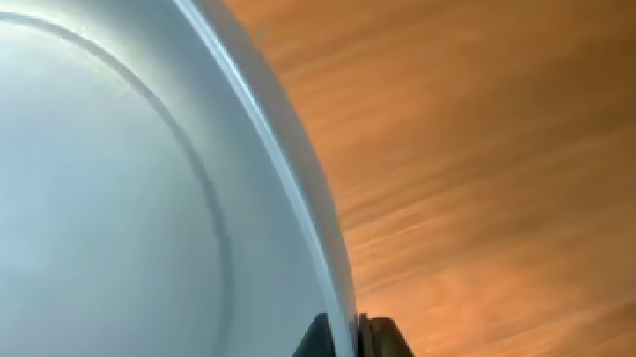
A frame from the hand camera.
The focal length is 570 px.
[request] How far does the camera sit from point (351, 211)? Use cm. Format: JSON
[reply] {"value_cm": 40.1}
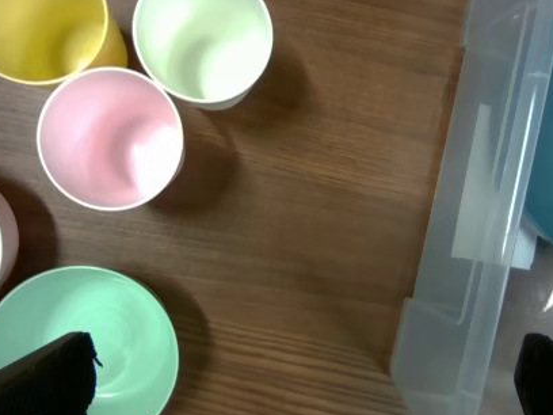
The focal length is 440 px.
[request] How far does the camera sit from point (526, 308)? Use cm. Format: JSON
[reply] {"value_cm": 34.8}
